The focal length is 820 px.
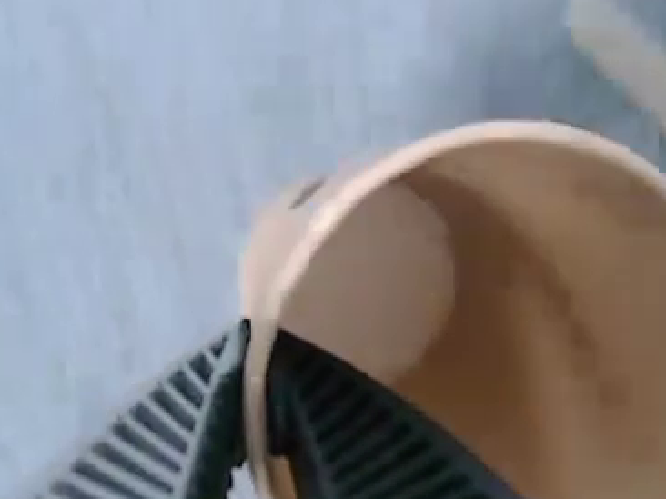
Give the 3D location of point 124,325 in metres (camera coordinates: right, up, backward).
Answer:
(-0.096, -0.035, -0.379)

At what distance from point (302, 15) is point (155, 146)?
9.3 cm

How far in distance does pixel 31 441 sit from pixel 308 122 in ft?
0.640

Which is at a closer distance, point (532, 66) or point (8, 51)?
point (532, 66)

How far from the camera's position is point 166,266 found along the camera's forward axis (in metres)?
0.377

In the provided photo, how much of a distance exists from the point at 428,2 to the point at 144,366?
203mm

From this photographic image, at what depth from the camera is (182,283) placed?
14.65 inches

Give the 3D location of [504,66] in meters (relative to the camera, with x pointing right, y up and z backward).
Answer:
(0.071, 0.075, -0.336)

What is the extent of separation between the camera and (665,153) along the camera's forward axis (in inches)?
12.21

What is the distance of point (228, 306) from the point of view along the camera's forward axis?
14.25 inches

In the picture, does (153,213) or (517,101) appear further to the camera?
(153,213)

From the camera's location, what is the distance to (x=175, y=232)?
37.8cm

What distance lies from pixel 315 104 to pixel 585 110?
0.377 feet

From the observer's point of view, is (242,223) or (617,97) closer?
(617,97)

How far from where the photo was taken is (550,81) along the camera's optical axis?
1.079 ft

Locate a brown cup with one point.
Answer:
[559,325]

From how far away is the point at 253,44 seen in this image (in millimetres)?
378

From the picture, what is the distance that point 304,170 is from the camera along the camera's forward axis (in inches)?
14.19
